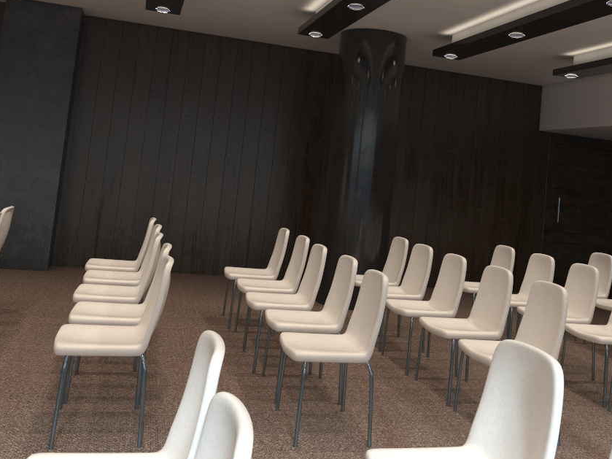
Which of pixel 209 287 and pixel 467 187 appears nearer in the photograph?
pixel 209 287

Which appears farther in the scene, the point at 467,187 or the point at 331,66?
the point at 467,187

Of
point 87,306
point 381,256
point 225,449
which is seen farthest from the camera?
point 381,256

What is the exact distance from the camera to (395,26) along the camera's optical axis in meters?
6.80

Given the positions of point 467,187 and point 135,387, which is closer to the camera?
point 135,387

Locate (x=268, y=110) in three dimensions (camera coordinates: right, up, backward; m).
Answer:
(-0.51, 1.60, -8.54)

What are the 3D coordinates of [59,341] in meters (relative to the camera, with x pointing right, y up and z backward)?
(-1.23, -0.55, -3.33)

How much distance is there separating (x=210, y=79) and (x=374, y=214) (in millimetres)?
2933

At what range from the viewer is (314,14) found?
237 inches

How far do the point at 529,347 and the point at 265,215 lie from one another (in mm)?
6495

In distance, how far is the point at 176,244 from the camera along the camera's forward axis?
8.43 m

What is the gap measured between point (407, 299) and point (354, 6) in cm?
258

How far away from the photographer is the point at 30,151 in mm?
7483

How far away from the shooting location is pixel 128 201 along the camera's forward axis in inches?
323

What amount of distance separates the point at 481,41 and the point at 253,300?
342cm

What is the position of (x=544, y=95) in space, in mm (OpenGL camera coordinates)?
(3643, 2018, -9528)

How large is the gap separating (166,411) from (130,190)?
481 cm

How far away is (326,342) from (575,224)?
7328 millimetres

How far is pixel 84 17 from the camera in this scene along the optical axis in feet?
25.7

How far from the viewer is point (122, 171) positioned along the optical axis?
8170mm

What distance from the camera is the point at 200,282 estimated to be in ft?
26.3

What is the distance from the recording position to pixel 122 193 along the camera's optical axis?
26.9 ft

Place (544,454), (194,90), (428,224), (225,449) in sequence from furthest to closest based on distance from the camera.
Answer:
(428,224) → (194,90) → (544,454) → (225,449)
